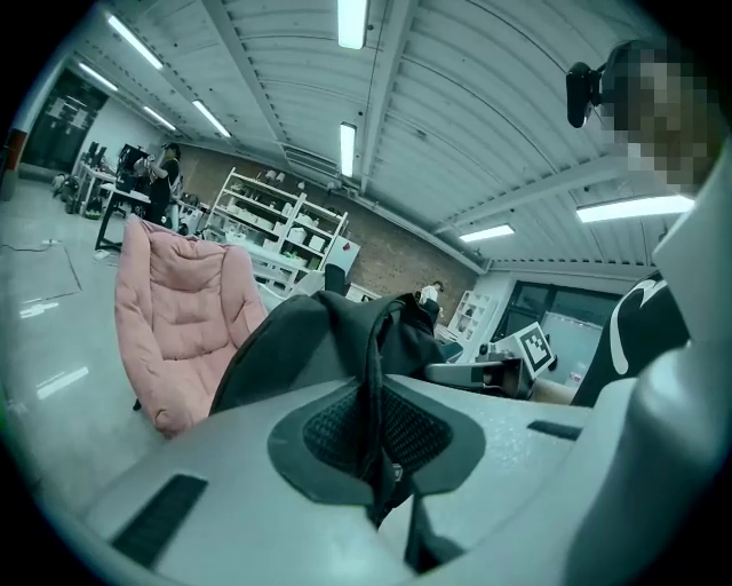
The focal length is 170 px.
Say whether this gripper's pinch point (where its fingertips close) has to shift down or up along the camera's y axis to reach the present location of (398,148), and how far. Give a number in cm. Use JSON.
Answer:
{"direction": "up", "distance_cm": 223.3}

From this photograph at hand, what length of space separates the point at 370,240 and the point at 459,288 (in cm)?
286.2

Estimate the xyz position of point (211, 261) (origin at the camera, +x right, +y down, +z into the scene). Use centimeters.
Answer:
(-77.0, -14.8, 66.5)

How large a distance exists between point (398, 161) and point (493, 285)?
3706 mm

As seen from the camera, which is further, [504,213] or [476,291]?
[476,291]

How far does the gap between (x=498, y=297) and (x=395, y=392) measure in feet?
15.70

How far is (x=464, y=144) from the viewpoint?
154.2cm

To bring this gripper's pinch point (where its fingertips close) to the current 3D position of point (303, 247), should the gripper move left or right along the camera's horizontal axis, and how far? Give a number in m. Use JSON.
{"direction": "left", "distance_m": 1.406}

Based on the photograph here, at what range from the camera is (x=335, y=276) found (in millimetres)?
1632

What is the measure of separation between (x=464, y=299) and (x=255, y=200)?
5894 millimetres

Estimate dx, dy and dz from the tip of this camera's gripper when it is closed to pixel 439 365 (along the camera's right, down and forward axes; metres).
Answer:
(0.082, 0.040, 0.089)

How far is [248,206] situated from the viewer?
11.036ft

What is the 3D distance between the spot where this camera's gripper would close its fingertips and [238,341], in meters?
0.89

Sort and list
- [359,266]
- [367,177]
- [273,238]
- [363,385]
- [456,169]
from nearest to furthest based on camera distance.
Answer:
[363,385]
[456,169]
[367,177]
[273,238]
[359,266]

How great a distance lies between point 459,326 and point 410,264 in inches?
82.65

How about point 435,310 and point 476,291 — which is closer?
point 435,310

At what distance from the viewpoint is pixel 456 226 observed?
10.722 feet

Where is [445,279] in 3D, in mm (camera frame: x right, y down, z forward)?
(2130, -334, 4555)

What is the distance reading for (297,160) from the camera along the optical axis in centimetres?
314.7

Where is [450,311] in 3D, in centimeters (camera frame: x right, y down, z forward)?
(232.9, 57.5, 466.5)

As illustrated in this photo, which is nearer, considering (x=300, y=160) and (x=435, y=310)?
(x=435, y=310)

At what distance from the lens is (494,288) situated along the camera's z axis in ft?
12.68

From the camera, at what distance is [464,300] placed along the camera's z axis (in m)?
4.46

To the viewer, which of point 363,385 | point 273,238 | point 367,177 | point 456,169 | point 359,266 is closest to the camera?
point 363,385

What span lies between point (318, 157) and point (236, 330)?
3.71 metres

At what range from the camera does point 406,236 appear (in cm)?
428.8

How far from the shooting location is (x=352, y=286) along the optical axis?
4.06 metres
